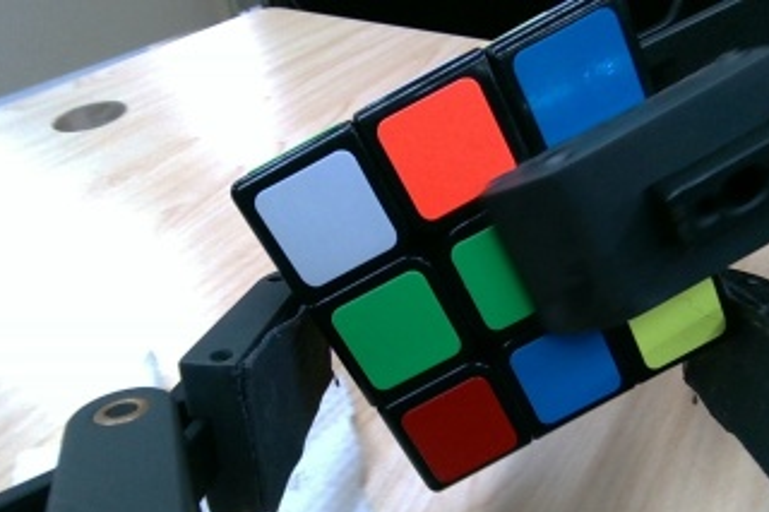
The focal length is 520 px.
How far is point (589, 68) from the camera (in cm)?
7.2
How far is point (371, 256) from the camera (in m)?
0.08
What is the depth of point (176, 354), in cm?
20.7
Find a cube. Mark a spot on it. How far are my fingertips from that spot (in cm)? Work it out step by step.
Where the fingertips would meet: at (502, 297), depth ~ 11.2 cm
Cube: at (428, 313), depth ~ 8.1 cm
Forward = object depth - fingertip depth = 8.1 - 11.2 = -3.1 cm
Right of the fingertips ~ -1.4 cm
Down from the fingertips ~ 0.2 cm
Distance = sqrt(forward**2 + right**2 + down**2) = sqrt((-3.1)**2 + (-1.4)**2 + 0.2**2) = 3.4 cm
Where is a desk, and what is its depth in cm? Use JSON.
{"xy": [104, 241], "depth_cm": 26.4}
